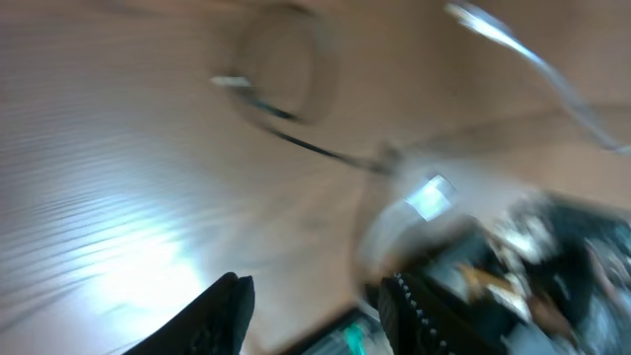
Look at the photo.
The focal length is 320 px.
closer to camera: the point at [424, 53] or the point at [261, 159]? The point at [261, 159].
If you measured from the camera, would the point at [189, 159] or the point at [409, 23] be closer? The point at [189, 159].
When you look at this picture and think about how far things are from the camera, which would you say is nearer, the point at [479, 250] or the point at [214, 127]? The point at [214, 127].
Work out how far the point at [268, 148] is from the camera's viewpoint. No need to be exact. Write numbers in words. Twelve inches.
